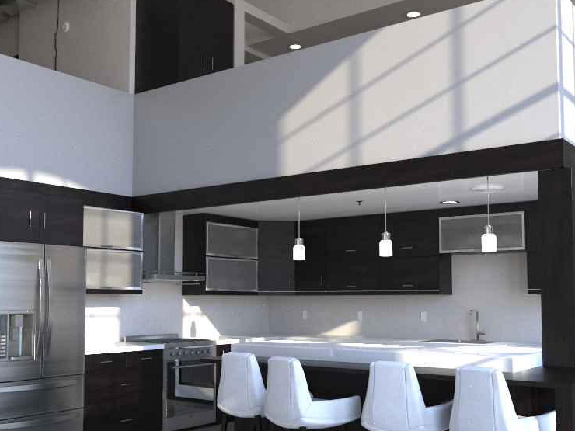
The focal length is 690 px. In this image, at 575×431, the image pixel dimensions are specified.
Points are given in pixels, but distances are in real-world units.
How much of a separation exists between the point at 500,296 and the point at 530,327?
0.44 meters

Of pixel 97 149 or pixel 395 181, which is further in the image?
pixel 97 149

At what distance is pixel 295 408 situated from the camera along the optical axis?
4.23 meters

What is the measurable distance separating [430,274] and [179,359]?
2.76m

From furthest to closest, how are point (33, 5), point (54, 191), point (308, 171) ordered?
1. point (33, 5)
2. point (54, 191)
3. point (308, 171)

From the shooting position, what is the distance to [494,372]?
366cm

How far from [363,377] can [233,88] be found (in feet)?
10.2

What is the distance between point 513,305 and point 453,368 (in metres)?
2.99

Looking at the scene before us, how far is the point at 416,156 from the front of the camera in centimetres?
533

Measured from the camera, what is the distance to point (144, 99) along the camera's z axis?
730cm

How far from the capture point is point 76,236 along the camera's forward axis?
596 cm

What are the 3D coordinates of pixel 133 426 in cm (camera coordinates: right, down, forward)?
(-142, 194, 622)

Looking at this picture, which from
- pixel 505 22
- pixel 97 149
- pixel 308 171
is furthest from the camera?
pixel 97 149

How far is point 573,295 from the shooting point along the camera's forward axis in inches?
178

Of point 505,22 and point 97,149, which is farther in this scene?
point 97,149

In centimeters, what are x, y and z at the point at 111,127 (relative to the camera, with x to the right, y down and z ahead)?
(-181, -90, 714)

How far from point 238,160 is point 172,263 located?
1.54 m

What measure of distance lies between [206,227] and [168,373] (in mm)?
1759

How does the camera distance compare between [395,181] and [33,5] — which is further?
[33,5]

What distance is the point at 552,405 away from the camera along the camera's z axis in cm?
452

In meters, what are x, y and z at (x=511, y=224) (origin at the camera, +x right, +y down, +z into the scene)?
(2.22, 0.09, 6.83)

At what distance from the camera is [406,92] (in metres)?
5.44

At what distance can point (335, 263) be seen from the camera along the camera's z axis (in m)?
8.04
